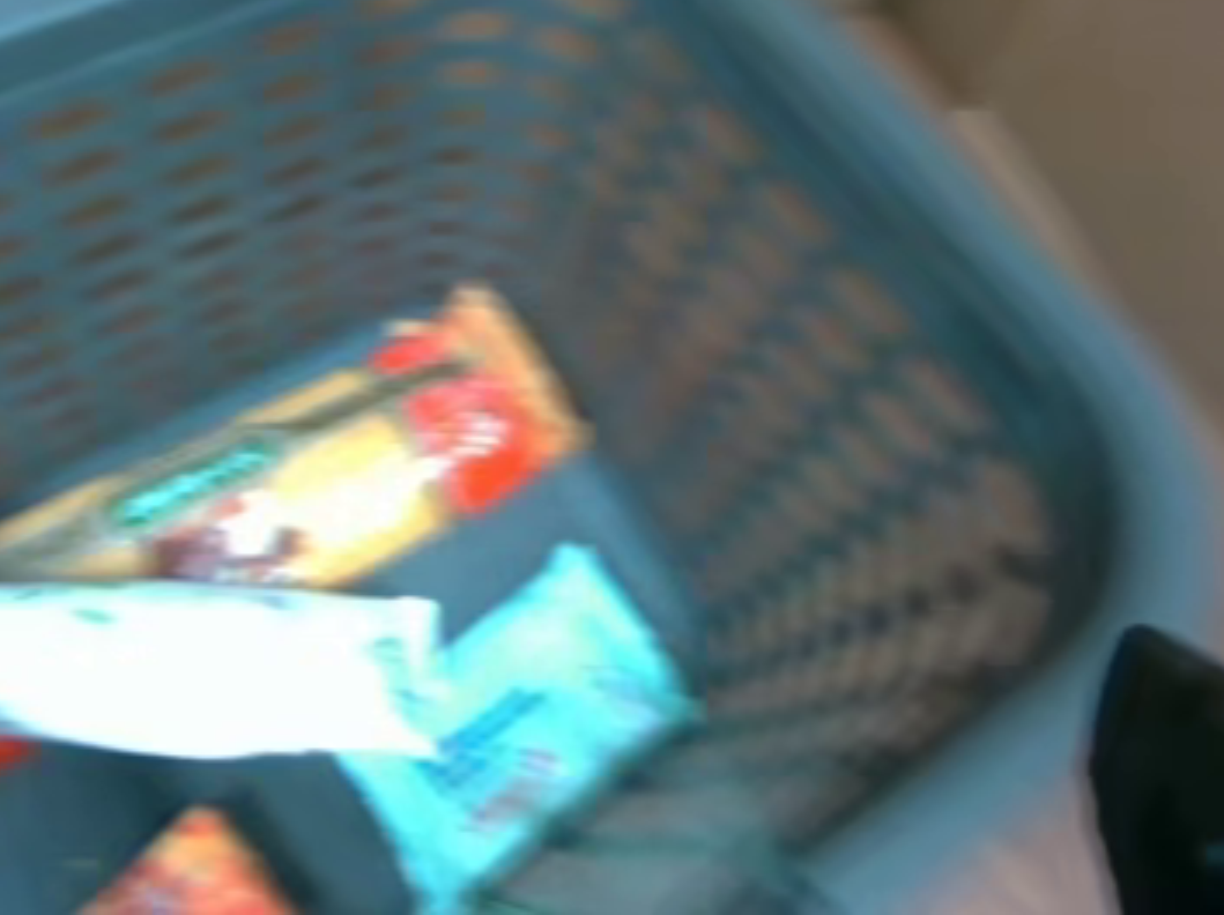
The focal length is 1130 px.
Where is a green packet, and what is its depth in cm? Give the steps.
Position in the image: (566, 694)
Edges: (385, 835), (643, 618)
Apparent size = √((643 − 385)² + (835 − 618)²) = 337 px
True size ≈ 13.6 cm
Depth = focal length × true size / apparent size = 1130 × 13.6 / 337 = 45.6 cm
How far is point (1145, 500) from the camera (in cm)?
27.1
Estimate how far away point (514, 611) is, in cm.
47.9
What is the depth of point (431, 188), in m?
0.455
